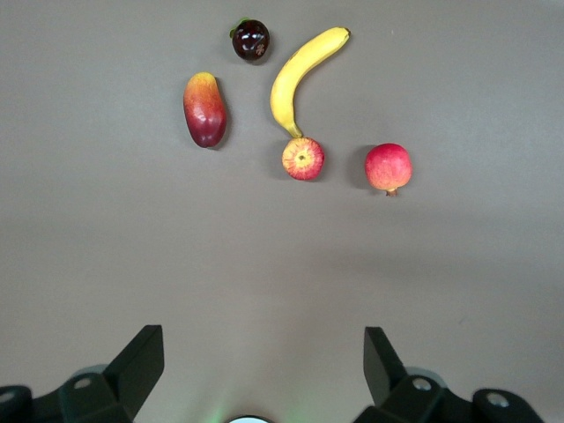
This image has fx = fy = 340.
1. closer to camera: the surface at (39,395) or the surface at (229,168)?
surface at (229,168)
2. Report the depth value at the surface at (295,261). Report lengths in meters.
0.646
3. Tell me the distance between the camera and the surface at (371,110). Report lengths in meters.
0.592
